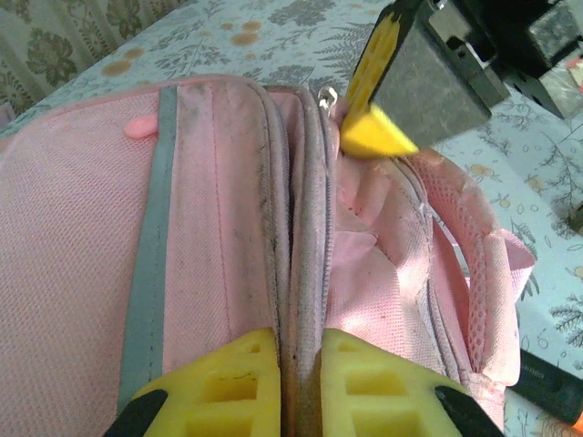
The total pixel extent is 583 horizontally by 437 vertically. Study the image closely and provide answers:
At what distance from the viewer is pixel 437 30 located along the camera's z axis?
141mm

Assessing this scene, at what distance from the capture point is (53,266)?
109mm

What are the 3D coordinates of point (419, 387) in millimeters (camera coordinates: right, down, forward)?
(22, 30, 63)

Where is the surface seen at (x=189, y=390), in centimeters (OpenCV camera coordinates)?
(-1.9, 3.1, 6.4)

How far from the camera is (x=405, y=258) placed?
12.4 cm

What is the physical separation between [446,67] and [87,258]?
152 mm

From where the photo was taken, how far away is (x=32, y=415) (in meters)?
0.086

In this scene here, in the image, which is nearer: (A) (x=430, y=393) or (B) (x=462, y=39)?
(A) (x=430, y=393)

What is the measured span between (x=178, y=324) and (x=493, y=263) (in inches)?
4.69

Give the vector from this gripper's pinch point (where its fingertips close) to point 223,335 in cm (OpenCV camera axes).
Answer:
(-2.1, -0.3, 0.1)

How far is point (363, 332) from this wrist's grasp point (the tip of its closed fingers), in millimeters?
20

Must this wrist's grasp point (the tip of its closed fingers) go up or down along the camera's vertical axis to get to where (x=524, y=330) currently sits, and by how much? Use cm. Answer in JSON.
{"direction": "down", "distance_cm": 3.9}

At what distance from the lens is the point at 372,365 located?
7.2cm

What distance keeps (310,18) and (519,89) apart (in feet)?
1.525

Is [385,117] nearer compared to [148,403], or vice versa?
[148,403]

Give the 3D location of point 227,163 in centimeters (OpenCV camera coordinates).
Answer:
(-2.4, -2.0, 12.9)

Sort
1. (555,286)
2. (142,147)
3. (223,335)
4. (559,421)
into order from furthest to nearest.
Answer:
(555,286) → (559,421) → (142,147) → (223,335)

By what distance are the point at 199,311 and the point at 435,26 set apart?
138 mm

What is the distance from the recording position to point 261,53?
0.478 m

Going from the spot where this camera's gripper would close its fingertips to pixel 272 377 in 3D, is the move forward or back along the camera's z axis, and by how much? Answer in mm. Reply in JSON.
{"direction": "back", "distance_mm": 26}

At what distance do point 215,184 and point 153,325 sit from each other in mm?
52

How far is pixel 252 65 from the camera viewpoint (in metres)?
0.461

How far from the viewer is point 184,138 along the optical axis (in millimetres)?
137

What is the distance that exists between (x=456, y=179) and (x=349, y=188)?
0.158 feet

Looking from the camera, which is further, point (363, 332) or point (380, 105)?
point (380, 105)

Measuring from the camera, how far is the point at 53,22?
1.501ft

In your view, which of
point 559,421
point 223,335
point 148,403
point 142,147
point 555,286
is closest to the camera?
point 148,403
